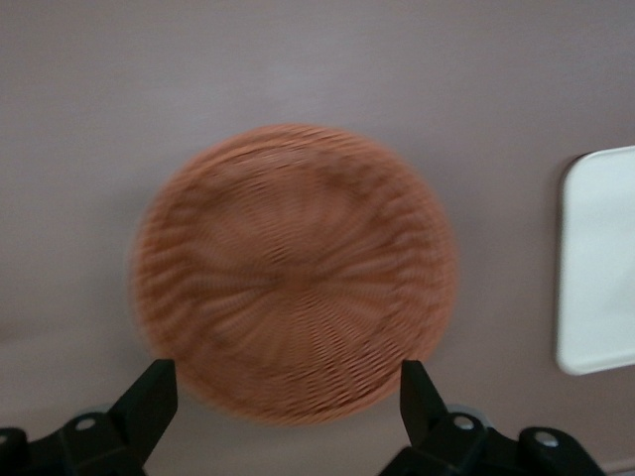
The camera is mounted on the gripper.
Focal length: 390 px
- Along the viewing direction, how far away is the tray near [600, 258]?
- Approx. 17.0in.
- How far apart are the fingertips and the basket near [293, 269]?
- Approx. 9.0in.
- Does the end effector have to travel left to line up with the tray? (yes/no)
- No.
